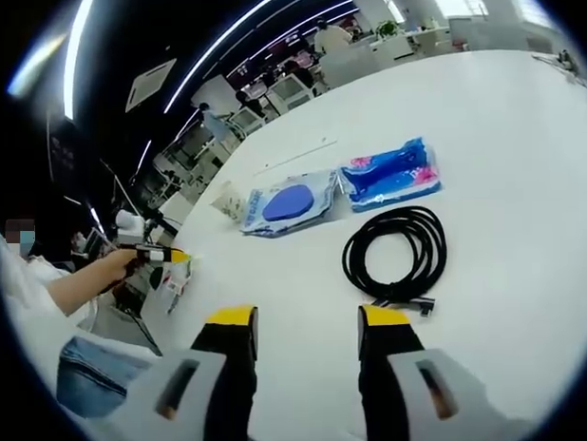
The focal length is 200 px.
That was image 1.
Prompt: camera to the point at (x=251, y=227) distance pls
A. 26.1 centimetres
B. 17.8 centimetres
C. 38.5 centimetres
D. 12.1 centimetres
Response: C

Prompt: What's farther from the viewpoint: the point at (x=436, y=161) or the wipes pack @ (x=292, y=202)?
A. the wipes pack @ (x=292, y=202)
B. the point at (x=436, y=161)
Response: A

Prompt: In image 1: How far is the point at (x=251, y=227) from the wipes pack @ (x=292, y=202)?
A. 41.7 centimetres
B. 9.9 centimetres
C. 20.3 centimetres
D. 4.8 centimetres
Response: B

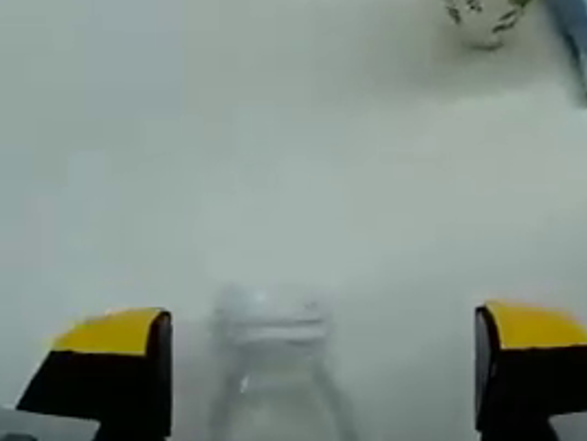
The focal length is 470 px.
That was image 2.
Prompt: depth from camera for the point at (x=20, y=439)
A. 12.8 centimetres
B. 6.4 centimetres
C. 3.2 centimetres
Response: B

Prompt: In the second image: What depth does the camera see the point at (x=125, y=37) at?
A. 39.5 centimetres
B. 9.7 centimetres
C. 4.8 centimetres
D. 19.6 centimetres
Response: D

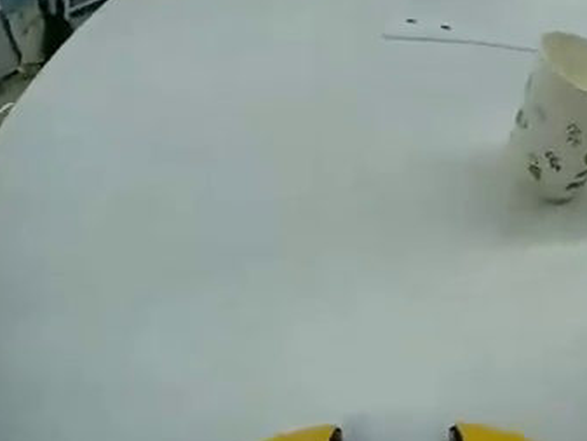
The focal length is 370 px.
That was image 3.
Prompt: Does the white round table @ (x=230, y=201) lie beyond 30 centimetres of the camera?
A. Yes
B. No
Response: B

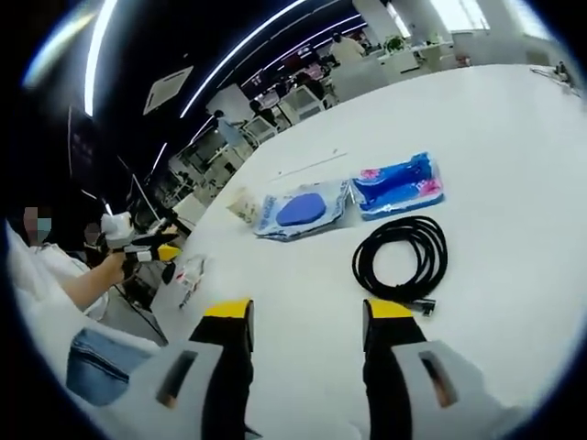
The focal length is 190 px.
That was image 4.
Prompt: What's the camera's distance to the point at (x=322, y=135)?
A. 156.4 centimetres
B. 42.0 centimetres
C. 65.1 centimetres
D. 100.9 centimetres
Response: C

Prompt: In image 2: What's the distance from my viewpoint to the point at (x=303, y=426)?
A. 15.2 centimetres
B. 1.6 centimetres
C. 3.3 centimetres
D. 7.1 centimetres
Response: A

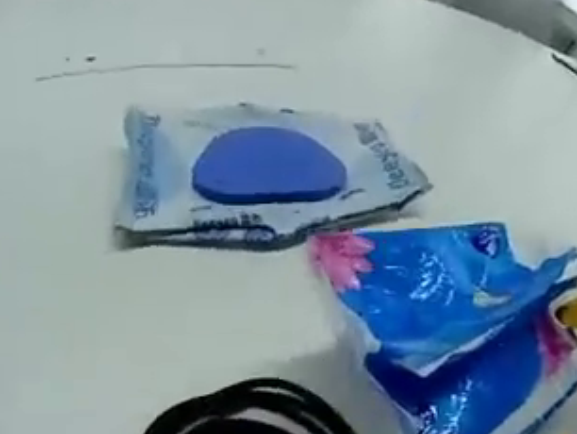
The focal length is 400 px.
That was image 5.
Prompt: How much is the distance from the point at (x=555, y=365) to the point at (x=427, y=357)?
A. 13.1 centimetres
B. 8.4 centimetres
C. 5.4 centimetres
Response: B

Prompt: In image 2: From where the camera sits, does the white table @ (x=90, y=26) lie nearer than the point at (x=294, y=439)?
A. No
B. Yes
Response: A

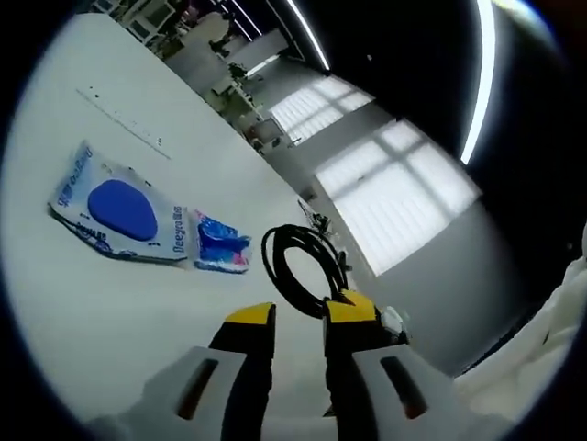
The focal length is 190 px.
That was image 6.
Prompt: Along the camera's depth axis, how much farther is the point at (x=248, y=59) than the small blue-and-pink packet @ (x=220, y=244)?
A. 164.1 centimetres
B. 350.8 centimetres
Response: B

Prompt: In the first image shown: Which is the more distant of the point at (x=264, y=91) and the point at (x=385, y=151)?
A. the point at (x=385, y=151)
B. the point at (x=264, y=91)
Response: B

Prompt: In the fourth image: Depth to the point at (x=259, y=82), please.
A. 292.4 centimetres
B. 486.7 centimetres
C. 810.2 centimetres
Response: A

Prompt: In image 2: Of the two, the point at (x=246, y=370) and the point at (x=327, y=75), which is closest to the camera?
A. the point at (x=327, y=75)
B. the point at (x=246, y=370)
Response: B

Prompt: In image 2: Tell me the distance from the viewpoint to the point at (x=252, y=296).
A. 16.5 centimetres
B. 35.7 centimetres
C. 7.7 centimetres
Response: A

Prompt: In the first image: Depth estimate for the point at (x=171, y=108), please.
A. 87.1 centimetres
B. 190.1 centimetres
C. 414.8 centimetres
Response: C

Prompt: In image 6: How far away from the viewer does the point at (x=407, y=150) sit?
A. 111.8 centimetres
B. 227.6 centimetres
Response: B

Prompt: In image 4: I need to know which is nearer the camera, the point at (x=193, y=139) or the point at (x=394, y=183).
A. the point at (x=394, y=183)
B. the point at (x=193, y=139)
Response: A

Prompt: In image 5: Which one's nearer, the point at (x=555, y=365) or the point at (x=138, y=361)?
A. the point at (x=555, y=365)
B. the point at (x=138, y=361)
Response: A

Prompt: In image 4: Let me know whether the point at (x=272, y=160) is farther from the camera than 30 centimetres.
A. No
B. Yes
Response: B

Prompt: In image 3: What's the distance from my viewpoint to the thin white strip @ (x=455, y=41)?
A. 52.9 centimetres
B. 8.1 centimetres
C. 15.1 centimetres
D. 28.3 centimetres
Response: D

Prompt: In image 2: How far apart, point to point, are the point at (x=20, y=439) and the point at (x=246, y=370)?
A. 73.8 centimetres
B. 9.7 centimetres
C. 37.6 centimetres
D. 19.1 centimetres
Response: B

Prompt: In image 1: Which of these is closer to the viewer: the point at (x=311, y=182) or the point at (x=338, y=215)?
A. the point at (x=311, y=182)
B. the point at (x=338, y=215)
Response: B

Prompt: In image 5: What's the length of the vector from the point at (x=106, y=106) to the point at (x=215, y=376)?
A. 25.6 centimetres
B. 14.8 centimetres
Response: A

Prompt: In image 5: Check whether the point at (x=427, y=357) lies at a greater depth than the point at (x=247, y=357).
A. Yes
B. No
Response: B

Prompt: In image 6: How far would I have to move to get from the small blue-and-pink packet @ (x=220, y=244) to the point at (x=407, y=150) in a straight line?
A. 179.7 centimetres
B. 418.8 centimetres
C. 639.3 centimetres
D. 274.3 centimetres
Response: D

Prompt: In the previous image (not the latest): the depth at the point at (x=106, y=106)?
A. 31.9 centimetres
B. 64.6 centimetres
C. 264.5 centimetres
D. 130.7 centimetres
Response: A

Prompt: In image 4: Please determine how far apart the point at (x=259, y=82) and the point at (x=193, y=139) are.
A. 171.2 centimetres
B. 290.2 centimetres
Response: B

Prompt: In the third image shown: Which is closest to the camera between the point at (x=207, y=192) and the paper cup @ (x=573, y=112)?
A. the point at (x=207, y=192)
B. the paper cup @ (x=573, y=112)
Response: B

